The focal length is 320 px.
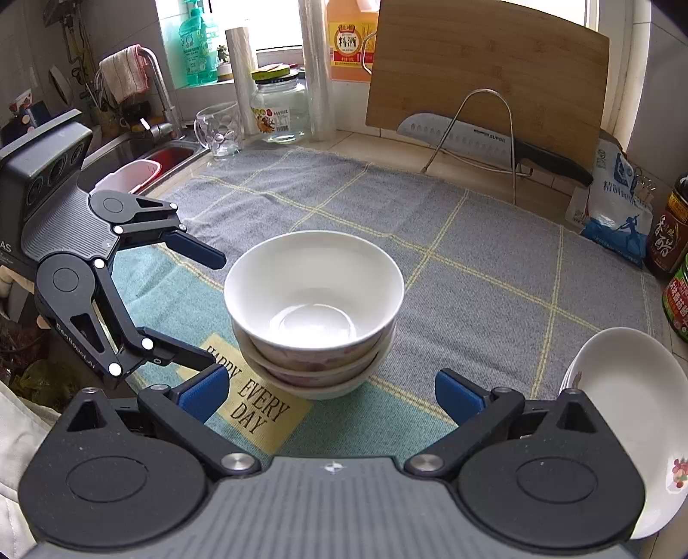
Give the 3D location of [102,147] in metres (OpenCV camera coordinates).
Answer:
(-0.797, -0.507, 0.806)

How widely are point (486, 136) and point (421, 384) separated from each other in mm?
346

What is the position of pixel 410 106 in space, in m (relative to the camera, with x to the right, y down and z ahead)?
(0.114, -0.278, 0.406)

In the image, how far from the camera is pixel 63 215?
15.6cm

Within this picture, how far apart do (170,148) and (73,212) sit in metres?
0.62

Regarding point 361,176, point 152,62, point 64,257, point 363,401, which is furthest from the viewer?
point 152,62

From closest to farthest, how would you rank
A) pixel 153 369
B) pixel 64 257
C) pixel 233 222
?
pixel 64 257 < pixel 153 369 < pixel 233 222

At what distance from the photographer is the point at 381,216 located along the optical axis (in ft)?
1.24

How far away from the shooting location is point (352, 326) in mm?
229

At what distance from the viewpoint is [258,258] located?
8.76 inches

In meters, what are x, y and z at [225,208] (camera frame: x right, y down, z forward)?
(-0.149, -0.118, 0.415)

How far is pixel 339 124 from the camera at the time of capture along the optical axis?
57.1 cm

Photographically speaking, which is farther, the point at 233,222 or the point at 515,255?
the point at 233,222

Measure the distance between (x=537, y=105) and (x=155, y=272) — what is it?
0.55m

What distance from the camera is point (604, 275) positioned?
29.2cm

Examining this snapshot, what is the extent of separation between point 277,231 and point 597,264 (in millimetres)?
411

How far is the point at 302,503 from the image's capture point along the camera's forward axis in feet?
0.14

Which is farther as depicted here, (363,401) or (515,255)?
(515,255)

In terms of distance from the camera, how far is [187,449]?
6.0 centimetres

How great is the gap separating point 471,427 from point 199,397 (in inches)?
3.46

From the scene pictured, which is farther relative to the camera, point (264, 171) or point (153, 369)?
point (264, 171)

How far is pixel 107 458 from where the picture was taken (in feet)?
0.16

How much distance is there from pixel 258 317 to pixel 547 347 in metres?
0.25
